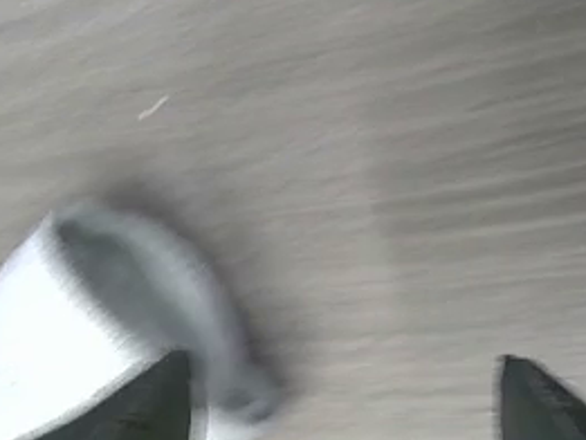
Camera distance of the spot at pixel (584,55)?
[A] 2.9 centimeters
[B] 5.3 centimeters
[C] 10.0 centimeters
[D] 18.6 centimeters
Answer: [D]
The spot at pixel (530,108) and the spot at pixel (252,173): which one is nearer to the camera?
[A] the spot at pixel (252,173)
[B] the spot at pixel (530,108)
Answer: [B]
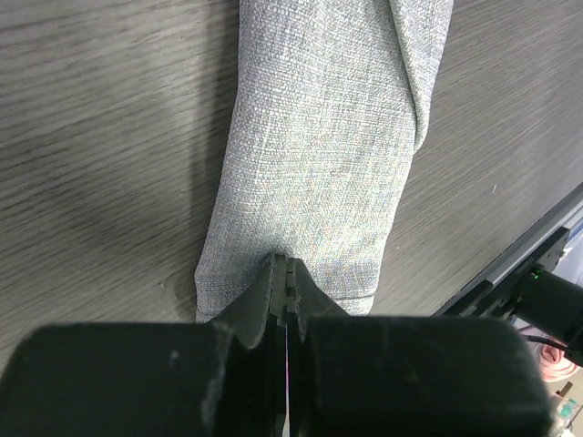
Camera distance of the spot at pixel (176,34)?
[A] 9.9 centimeters
[B] 4.5 centimeters
[C] 6.7 centimeters
[D] 14.5 centimeters
Answer: [A]
The spot at pixel (253,139) and the spot at pixel (338,136): which one is nearer to the camera?
[A] the spot at pixel (253,139)
[B] the spot at pixel (338,136)
Answer: [A]
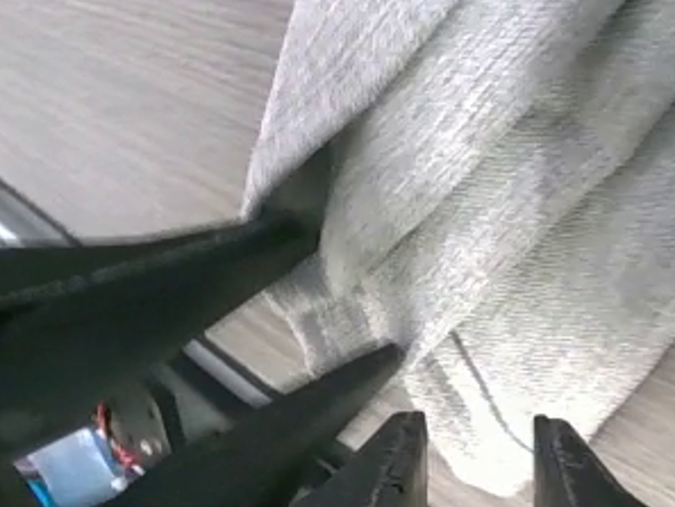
Camera distance of the spot at pixel (648,85)?
[A] 37.2 centimeters
[B] 7.5 centimeters
[C] 12.8 centimeters
[D] 21.8 centimeters
Answer: [C]
The spot at pixel (28,73) and the spot at pixel (82,319): which one is nearer to the camera?
[A] the spot at pixel (82,319)
[B] the spot at pixel (28,73)
Answer: [A]
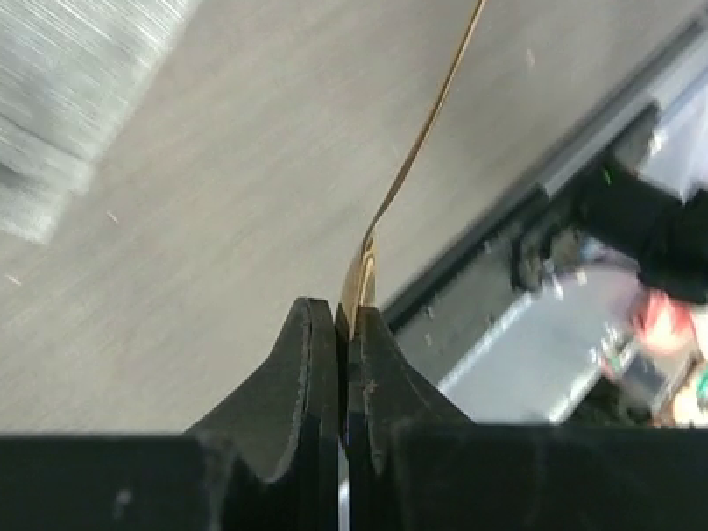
Camera distance of the spot at pixel (549,237)?
[A] 85.4 centimeters
[B] 233.1 centimeters
[C] 51.7 centimeters
[D] 141.1 centimeters
Answer: [C]
The spot at pixel (190,83) and the spot at pixel (645,349): which one is nearer to the camera?
[A] the spot at pixel (190,83)
[B] the spot at pixel (645,349)
Answer: [A]
